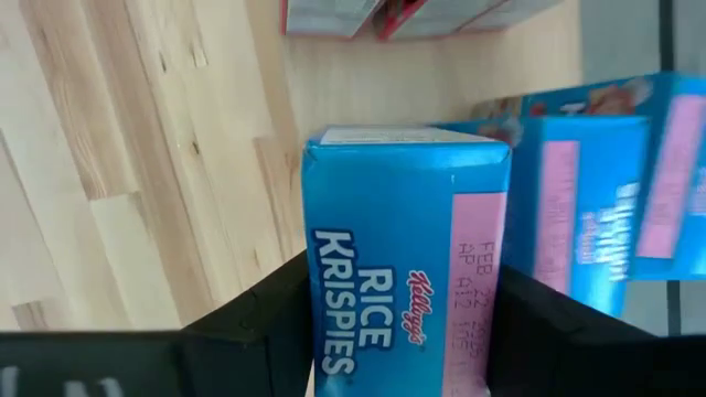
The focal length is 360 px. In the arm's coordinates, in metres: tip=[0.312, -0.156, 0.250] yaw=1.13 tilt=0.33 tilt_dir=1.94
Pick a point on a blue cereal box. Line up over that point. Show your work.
Blue cereal box: at (405, 185)
Spot straight below the gripper: (390, 261)
Gap right in the picture: about -0.010 m (measured parallel to the ground, though from here the point appears right of the landing spot)
Gap up in the picture: about 0.026 m
Picture right, in the arm's axes = (cos(yaw), sin(yaw)) = (cos(1.13), sin(1.13)) = (0.427, 0.904)
Picture up, in the arm's axes = (-sin(yaw), cos(yaw)) = (-0.904, 0.427)
Move = gap right * picture right + gap up * picture up = -0.010 * (0.427, 0.904) + 0.026 * (-0.904, 0.427) = (-0.028, 0.002) m
Target = tip + move = (0.312, -0.156) + (-0.028, 0.002) = (0.284, -0.154) m
Length of the move = sqrt((-0.028)^2 + 0.002^2) = 0.028 m
Lined up before moving (within 0.02 m)? 0.028 >= 0.02, so no
